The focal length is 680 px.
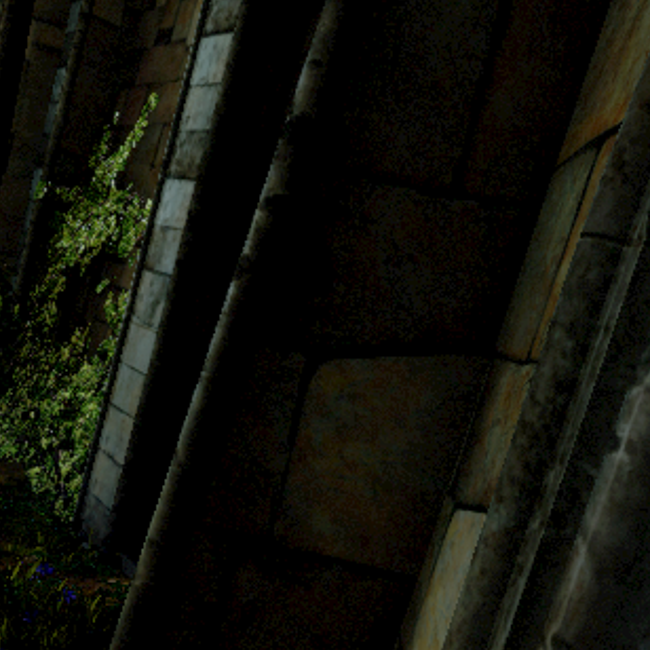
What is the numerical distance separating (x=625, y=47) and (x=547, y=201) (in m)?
0.38

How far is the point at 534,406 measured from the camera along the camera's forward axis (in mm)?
944

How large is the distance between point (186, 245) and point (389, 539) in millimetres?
4086

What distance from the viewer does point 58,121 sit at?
8497 millimetres

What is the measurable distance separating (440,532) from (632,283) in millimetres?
1030

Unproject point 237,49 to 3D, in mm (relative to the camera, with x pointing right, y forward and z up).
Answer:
(-559, 5539, 1969)

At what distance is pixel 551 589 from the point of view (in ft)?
2.85

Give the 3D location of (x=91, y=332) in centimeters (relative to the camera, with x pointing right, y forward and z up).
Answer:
(-242, 802, -17)

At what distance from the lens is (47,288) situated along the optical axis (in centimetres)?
799

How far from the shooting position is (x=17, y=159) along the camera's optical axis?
349 inches

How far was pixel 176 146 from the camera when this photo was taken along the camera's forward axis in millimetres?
6046

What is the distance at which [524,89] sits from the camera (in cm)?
172

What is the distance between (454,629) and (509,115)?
4.18 feet

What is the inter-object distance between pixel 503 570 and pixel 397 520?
86 cm

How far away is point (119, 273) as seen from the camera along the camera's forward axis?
7.79 metres

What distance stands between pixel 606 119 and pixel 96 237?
7.75 meters

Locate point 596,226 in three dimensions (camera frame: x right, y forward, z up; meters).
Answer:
(0.39, 0.93, 0.14)

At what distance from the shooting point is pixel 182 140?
19.6 feet
